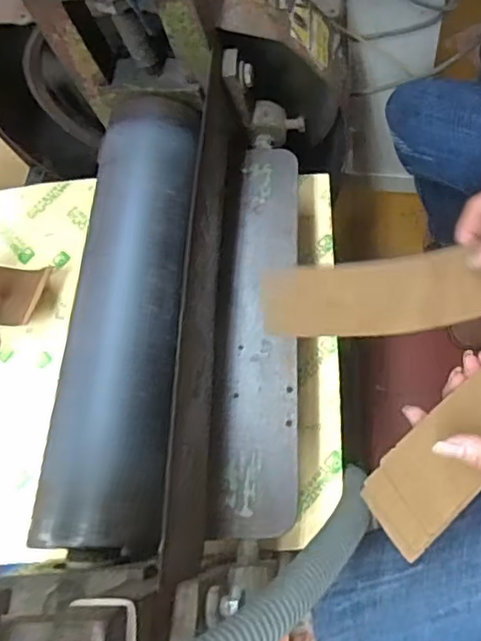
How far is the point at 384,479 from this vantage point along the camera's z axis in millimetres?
418

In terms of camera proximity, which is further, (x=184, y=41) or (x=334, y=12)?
(x=334, y=12)

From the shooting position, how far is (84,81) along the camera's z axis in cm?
45.0

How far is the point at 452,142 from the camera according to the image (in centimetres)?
54.2

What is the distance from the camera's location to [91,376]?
0.394 meters

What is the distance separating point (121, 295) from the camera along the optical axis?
1.318ft

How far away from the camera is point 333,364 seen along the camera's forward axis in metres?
0.512

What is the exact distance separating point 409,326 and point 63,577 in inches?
9.73

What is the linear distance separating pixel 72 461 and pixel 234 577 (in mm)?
124

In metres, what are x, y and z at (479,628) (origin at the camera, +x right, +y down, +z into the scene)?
(0.166, 0.203, 0.414)

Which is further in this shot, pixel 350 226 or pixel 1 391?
pixel 350 226

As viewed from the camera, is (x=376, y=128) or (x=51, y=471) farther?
(x=376, y=128)

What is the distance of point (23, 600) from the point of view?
1.184 feet

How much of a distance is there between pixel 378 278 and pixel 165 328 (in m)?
0.144

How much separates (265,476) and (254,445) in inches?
0.87

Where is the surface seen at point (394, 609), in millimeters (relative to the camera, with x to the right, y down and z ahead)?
(115, 199, 445)

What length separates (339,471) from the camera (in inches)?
19.26

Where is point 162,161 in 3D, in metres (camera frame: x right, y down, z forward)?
(-0.055, -0.119, 0.423)

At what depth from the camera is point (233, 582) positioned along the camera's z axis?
0.403 m

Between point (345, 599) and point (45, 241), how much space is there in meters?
0.419

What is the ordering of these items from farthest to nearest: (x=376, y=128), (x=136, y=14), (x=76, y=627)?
(x=376, y=128), (x=136, y=14), (x=76, y=627)

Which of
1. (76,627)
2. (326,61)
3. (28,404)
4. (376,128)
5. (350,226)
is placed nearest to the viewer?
(76,627)

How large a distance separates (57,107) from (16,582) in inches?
16.70
